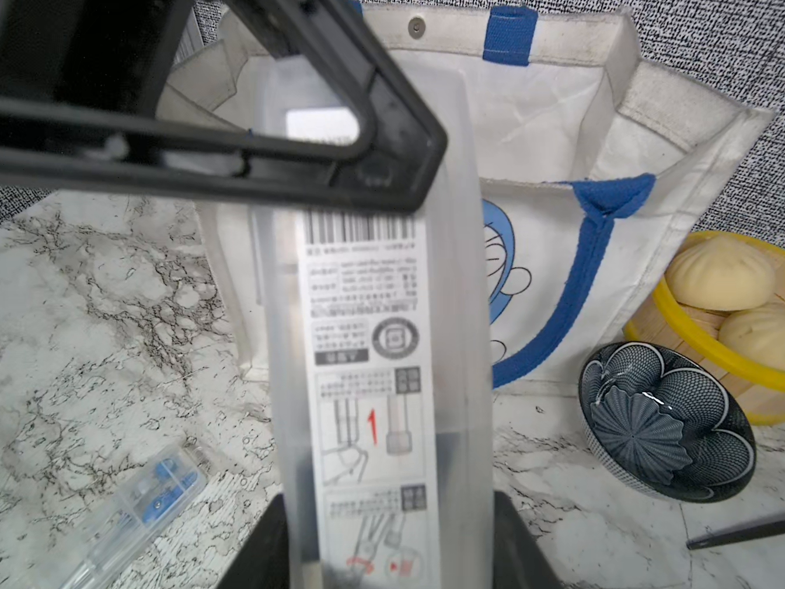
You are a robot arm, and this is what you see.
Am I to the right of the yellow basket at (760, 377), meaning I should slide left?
Nope

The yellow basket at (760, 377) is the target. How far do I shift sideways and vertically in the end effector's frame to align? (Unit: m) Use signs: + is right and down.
0.286, 0.097

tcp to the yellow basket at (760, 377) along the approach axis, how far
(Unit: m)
0.184

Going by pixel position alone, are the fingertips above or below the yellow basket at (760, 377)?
Below

